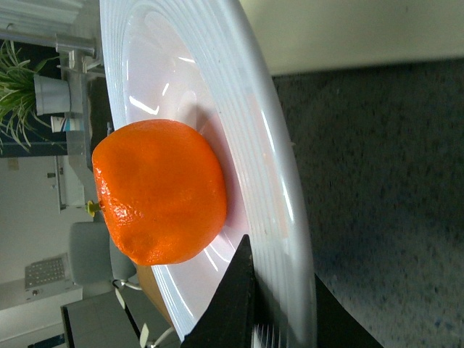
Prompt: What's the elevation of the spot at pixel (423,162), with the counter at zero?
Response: approximately 0.0 centimetres

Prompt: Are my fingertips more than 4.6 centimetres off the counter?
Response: yes

